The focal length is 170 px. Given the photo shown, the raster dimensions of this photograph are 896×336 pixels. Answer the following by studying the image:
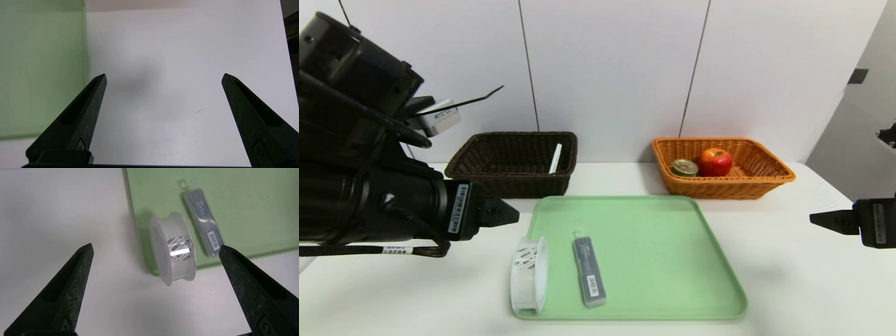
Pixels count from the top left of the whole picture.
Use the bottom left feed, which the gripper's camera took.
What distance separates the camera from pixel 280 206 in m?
0.349

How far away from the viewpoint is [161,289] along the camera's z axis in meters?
0.308

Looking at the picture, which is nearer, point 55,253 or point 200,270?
point 55,253

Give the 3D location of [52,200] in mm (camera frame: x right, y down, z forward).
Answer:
(-165, -88, 283)

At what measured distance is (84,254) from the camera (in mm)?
105

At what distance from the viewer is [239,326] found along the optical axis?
0.329 m

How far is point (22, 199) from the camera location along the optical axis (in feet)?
0.905

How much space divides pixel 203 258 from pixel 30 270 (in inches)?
12.00

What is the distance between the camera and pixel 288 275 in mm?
348

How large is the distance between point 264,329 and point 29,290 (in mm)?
320

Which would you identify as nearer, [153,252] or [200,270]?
[153,252]

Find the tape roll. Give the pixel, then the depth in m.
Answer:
(173, 249), 0.207 m

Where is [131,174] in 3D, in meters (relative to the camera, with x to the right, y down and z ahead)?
(-0.033, -0.138, 0.305)

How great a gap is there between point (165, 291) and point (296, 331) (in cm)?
25.0

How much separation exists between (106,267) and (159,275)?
9.4cm

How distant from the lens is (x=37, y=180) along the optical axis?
281mm

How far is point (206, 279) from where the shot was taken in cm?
32.2
